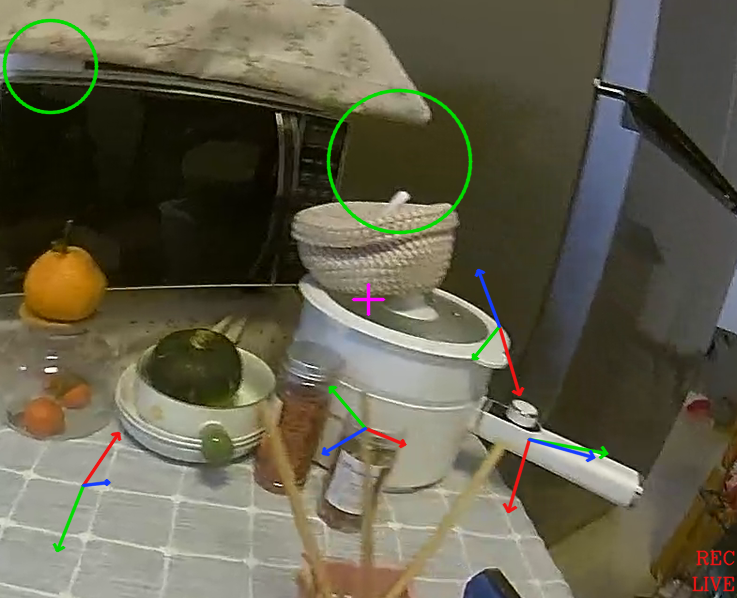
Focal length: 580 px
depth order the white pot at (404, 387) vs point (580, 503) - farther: Point (580, 503)
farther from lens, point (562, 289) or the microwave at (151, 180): Point (562, 289)
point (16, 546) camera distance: 14.7 inches
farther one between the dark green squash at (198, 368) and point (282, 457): The dark green squash at (198, 368)
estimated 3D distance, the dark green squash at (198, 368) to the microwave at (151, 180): 9.0 inches
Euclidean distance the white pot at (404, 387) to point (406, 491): 5.5 inches
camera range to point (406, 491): 24.3 inches
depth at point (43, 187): 21.2 inches
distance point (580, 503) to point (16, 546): 42.2 inches
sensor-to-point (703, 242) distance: 38.6 inches
